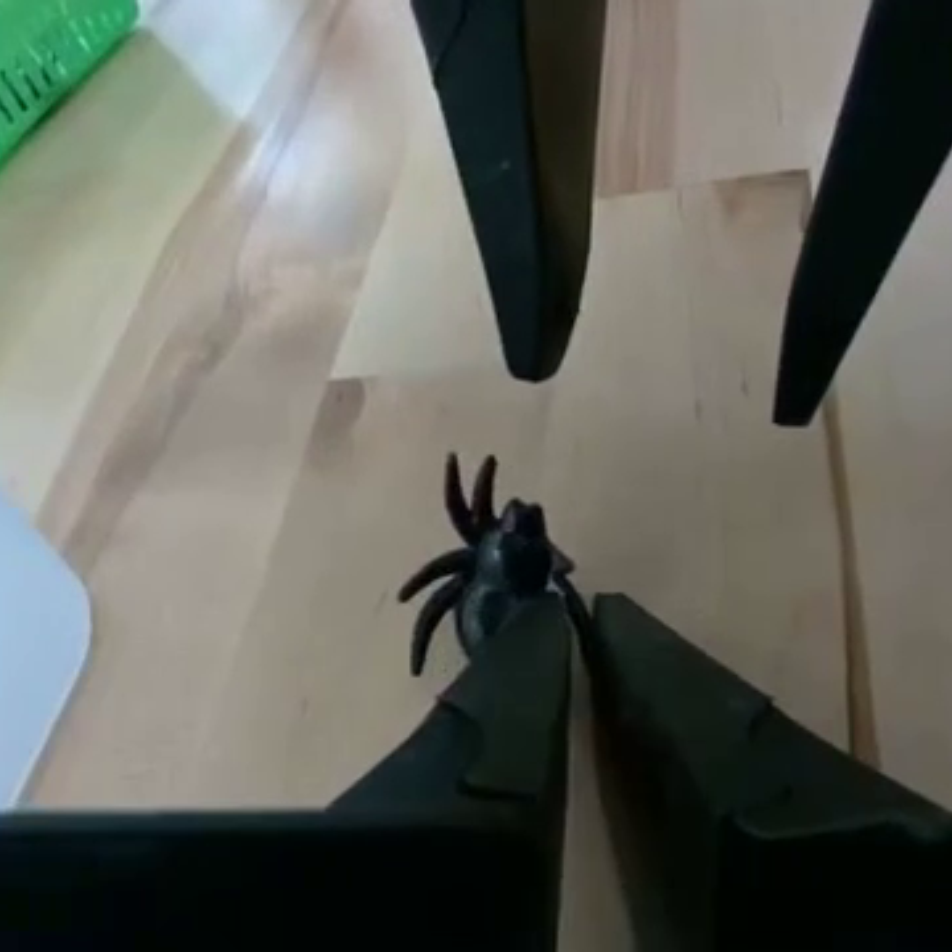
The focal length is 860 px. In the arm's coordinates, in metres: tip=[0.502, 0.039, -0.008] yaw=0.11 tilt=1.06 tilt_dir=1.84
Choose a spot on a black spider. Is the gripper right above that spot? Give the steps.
Black spider: pixel (482, 561)
Going straight down, the gripper lands at: (589, 652)
Error right in the picture ≈ -0.012 m
Error up in the picture ≈ 0.010 m
Picture right, in the arm's axes = (cos(yaw), sin(yaw)) = (cos(0.11), sin(0.11)) = (0.994, 0.110)
Picture up, in the arm's axes = (-sin(yaw), cos(yaw)) = (-0.110, 0.994)
Move = error right * picture right + error up * picture up = -0.012 * (0.994, 0.110) + 0.010 * (-0.110, 0.994) = (-0.013, 0.009) m
Goal = tip + move = (0.502, 0.039) + (-0.013, 0.009) = (0.489, 0.048) m
Distance to move = sqrt((-0.013)^2 + 0.009^2) = 0.016 m
Lined up (within 0.02 m)? 0.016 < 0.02, so yes
